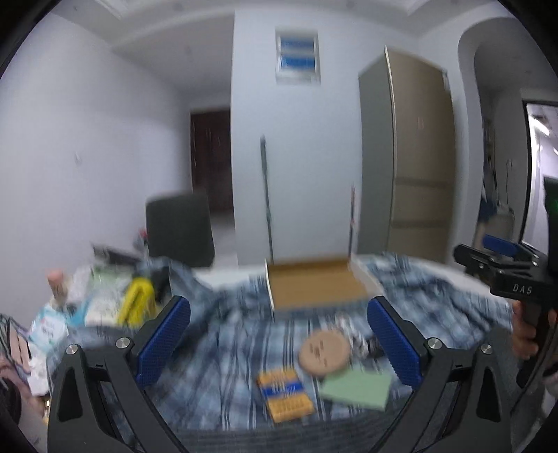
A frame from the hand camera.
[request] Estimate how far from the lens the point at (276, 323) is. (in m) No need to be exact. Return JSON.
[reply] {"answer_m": 0.4}
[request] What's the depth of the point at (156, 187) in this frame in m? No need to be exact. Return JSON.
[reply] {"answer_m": 2.6}
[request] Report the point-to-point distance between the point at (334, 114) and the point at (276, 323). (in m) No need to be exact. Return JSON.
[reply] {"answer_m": 1.5}
